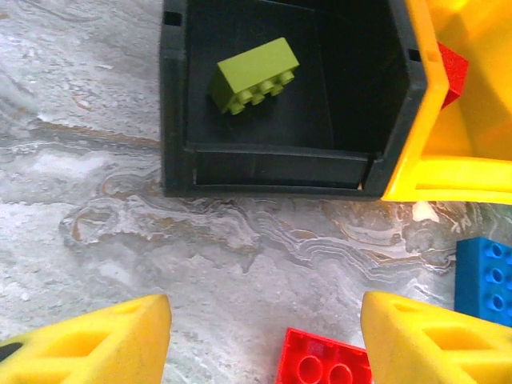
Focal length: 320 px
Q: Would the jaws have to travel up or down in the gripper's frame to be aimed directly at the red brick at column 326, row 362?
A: Down
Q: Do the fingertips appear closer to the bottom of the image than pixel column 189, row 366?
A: No
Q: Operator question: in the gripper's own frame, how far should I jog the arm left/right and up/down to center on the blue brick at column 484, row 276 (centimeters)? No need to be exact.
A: Right by 14 cm; down by 6 cm
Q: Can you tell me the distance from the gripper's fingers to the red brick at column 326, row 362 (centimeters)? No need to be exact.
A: 8 cm
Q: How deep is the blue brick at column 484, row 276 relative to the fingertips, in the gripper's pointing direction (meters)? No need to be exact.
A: 0.08 m
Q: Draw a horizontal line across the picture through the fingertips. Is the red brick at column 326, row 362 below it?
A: Yes
